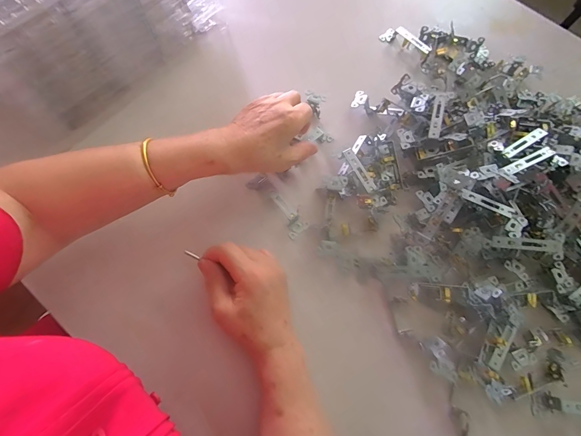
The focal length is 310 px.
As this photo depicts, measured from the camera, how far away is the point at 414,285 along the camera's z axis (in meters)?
0.383

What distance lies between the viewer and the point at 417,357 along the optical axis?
1.224 ft

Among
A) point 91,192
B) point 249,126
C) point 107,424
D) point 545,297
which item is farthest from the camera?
point 545,297

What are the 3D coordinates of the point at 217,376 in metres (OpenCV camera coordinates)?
(-0.089, 0.193, 0.382)

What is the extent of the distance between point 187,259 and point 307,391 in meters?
0.226

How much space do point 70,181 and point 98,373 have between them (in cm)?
18.1

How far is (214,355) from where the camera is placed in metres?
0.391

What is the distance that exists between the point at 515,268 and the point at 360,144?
255mm

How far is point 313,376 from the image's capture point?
384mm

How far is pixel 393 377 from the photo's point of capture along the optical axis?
0.376 metres

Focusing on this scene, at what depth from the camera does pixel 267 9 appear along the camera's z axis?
0.592 m

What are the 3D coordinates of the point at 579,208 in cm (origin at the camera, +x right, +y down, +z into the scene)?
(34.9, -1.1, 38.0)

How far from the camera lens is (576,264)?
406 mm

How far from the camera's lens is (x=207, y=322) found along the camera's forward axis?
15.92 inches

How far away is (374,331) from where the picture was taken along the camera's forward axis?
38.9 cm

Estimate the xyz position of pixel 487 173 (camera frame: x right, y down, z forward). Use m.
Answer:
(0.249, -0.057, 0.397)

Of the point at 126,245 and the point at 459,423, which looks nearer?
the point at 459,423

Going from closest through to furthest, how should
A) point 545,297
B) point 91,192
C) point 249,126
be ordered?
point 91,192 → point 249,126 → point 545,297

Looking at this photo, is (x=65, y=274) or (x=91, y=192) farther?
(x=65, y=274)

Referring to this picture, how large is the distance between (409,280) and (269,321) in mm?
180

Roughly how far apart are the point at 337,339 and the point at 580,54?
0.629m

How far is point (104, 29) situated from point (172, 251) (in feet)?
0.950

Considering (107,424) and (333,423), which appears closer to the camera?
(107,424)
